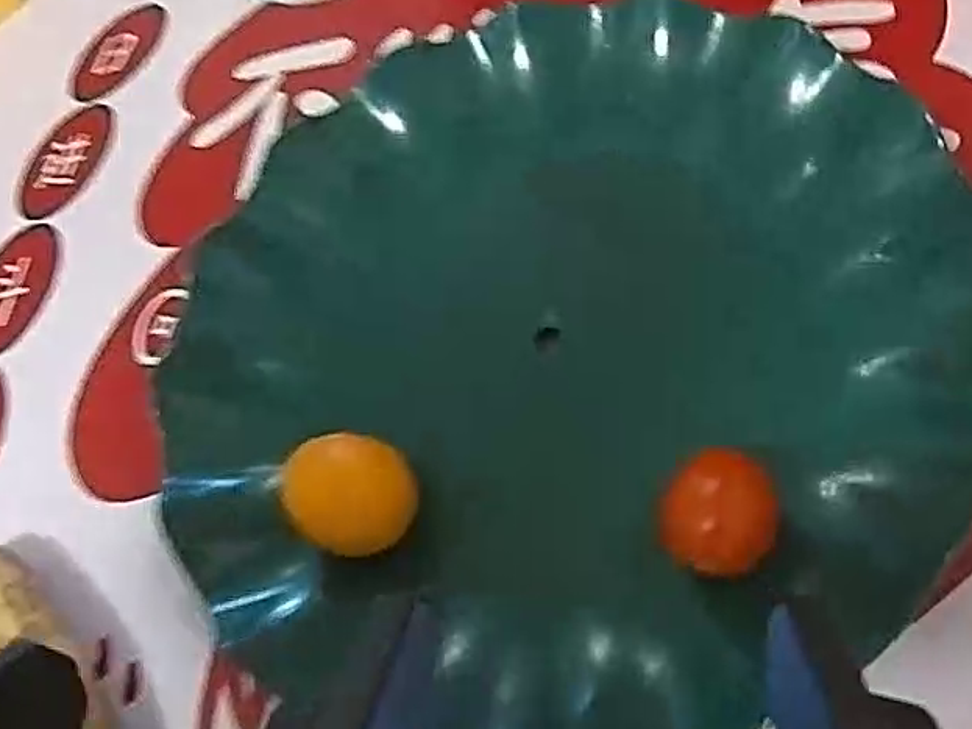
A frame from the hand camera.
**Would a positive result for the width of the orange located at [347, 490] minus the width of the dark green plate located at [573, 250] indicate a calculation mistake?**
Yes.

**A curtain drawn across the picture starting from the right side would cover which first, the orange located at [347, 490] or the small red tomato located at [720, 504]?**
The small red tomato.

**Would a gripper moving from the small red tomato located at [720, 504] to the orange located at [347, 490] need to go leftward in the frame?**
Yes.

